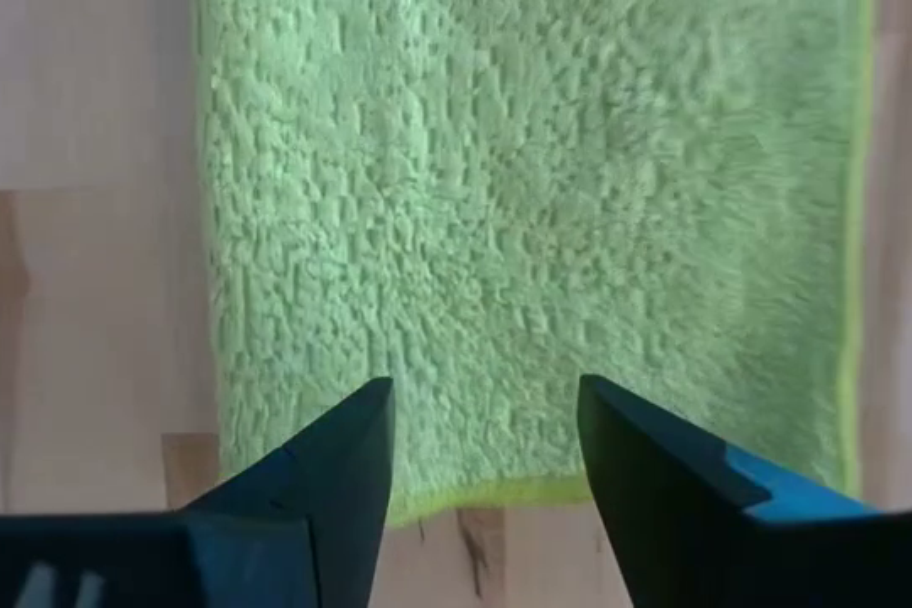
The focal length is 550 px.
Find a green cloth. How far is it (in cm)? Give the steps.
Position in the image: (534, 184)
Endpoints: (211, 261), (855, 261)
Apparent size = 855 − 211 = 644 px
Real size ≈ 15.2 cm
Depth = focal length × real size ÷ apparent size = 550 × 15.2 ÷ 644 = 13.0 cm
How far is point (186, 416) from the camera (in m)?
0.137
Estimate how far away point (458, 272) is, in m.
0.129
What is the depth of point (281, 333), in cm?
13.0
